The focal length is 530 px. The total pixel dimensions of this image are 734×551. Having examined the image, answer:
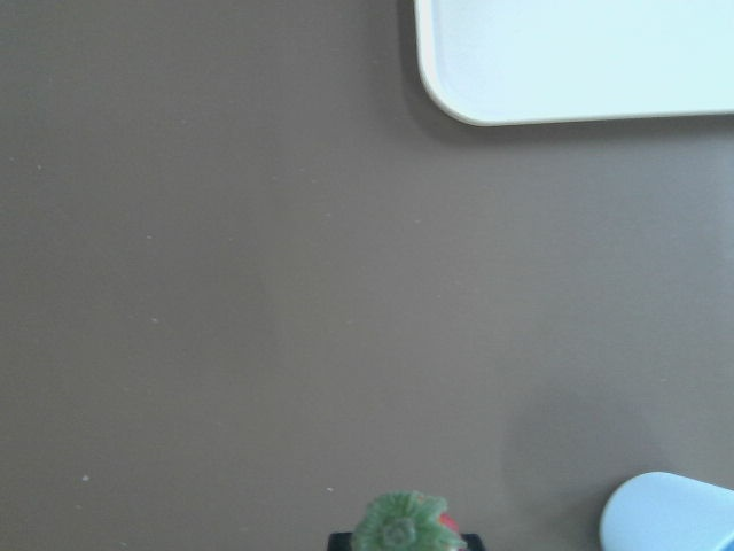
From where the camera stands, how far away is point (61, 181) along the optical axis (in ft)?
0.836

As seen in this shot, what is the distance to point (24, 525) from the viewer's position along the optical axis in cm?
24.6

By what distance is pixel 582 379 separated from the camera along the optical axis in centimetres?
27.5

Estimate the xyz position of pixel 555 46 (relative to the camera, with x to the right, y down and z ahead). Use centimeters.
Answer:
(9.8, -12.1, 27.9)

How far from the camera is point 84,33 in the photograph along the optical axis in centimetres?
25.9

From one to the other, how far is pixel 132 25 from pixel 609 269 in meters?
0.270

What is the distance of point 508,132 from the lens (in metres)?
0.277

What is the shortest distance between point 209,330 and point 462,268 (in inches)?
5.09

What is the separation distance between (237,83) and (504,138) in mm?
138

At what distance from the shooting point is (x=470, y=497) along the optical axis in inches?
10.50

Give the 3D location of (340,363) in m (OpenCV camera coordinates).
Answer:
(-0.014, 0.042, 0.263)

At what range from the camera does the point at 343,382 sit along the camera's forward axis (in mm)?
263

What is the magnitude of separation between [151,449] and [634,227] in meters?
0.267

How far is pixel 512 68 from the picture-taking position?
0.905 ft

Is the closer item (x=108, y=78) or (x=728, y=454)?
(x=108, y=78)

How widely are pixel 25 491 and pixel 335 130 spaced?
0.226 meters

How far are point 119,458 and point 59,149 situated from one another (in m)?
0.150

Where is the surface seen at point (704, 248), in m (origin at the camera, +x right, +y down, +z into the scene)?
(0.180, -0.016, 0.284)

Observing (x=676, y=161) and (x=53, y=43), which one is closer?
(x=53, y=43)

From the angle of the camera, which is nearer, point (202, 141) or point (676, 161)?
point (202, 141)

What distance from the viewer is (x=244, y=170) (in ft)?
0.863
